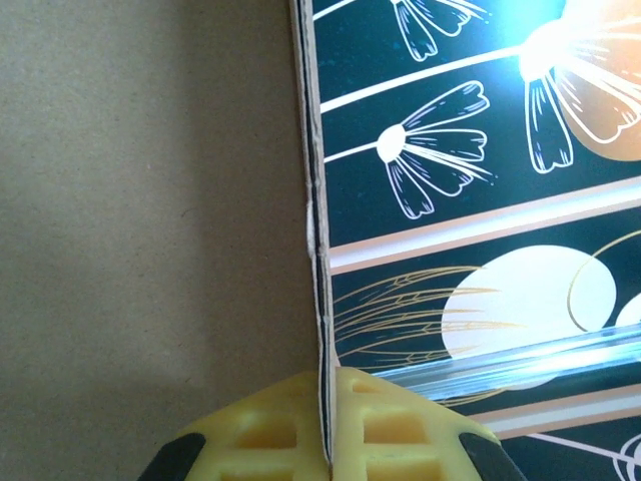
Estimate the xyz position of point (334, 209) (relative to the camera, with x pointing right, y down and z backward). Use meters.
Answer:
(0.017, -0.042, -0.480)

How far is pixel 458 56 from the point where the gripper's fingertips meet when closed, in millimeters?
396

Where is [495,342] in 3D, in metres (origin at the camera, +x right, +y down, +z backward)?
(0.271, 0.151, -0.610)

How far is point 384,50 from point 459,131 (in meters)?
0.12

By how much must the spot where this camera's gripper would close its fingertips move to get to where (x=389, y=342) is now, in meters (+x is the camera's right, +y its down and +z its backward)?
(0.103, 0.114, -0.510)

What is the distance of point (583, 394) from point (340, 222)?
441mm

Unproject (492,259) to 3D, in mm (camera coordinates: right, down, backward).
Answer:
(229, 19, -526)

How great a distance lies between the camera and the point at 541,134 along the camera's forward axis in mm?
437

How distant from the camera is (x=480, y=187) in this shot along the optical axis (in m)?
0.47

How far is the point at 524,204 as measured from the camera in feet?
1.59

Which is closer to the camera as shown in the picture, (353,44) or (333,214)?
(353,44)

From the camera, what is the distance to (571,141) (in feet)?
1.45

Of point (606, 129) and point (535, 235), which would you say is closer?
point (606, 129)

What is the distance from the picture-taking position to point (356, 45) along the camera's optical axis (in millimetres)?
384

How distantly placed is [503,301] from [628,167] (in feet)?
0.74

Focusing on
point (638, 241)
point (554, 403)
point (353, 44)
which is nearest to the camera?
point (353, 44)

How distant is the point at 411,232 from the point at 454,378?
0.894 ft

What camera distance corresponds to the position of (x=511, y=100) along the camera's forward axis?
1.364ft

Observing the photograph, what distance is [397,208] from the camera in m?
0.48

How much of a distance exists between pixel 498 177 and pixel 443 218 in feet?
0.26

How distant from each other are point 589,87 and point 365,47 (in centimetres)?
24.1

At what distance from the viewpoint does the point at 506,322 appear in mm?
588

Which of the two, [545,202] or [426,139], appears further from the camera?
[545,202]

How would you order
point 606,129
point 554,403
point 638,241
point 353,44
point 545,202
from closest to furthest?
1. point 353,44
2. point 606,129
3. point 545,202
4. point 638,241
5. point 554,403

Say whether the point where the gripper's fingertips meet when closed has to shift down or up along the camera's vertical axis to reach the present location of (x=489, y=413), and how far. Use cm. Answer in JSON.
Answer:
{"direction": "down", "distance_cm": 21.5}

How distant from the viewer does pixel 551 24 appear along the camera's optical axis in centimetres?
37.8
